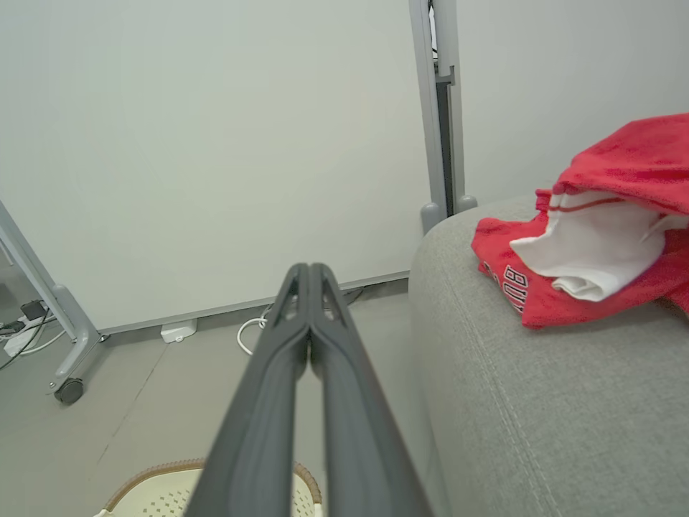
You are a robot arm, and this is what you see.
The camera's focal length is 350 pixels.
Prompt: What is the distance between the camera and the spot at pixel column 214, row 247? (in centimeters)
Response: 81.1 cm from the camera.

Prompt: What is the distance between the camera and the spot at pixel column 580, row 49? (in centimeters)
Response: 63.5 cm from the camera.

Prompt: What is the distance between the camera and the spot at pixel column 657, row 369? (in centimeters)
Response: 22.2 cm from the camera.

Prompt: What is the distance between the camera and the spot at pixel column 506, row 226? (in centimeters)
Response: 33.6 cm from the camera.

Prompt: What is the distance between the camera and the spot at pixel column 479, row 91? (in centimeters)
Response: 66.7 cm from the camera.

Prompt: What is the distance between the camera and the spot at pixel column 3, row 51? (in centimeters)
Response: 58.0 cm from the camera.

